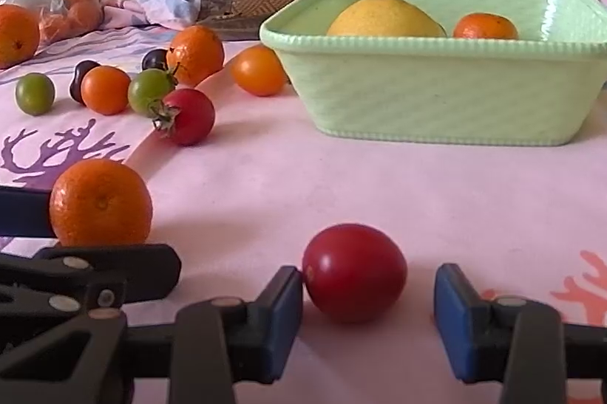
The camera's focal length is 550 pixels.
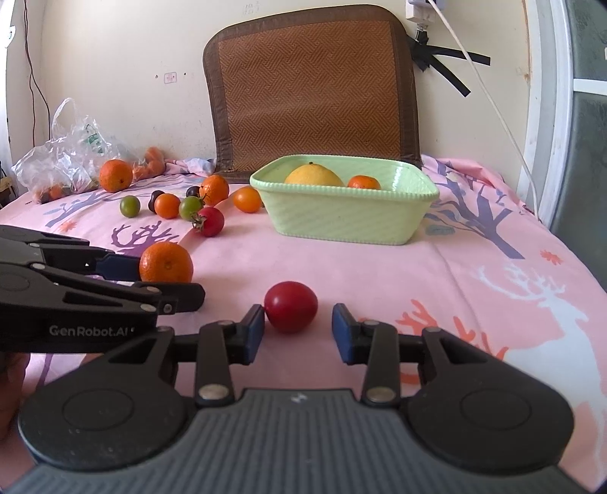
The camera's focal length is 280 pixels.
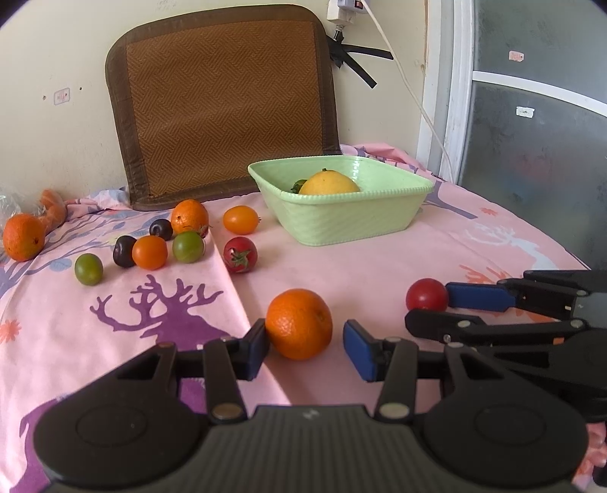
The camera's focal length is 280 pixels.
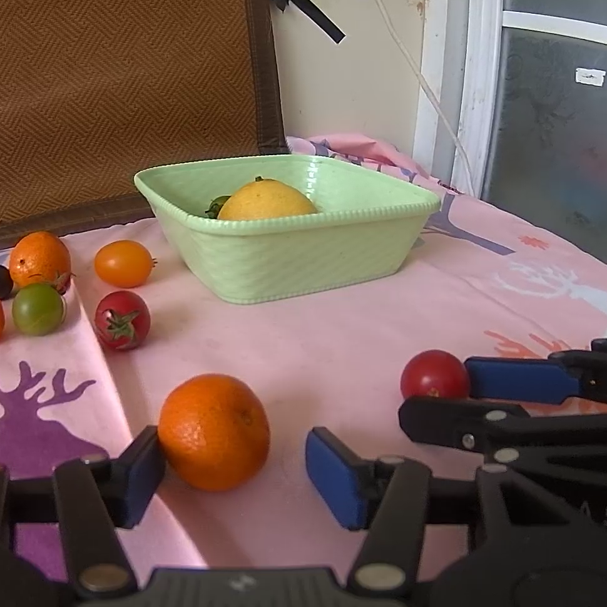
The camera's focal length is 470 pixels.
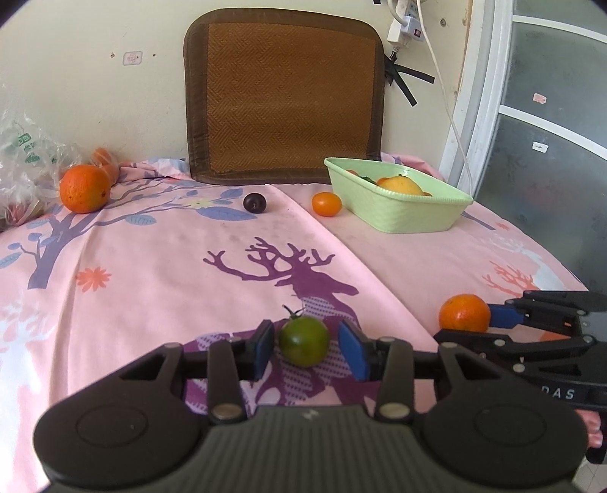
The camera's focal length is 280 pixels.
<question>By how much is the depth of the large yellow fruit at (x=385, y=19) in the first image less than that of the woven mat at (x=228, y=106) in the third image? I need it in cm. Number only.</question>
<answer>16</answer>
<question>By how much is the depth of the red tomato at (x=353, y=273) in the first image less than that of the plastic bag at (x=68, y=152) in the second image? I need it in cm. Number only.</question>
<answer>32</answer>
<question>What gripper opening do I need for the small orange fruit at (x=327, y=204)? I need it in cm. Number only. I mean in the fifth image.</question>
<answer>4</answer>
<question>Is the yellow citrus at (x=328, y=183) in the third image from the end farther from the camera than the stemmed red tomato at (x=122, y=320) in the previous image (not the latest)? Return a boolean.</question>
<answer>true</answer>
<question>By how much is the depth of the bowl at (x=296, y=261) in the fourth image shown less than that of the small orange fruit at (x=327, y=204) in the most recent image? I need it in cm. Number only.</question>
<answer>8</answer>
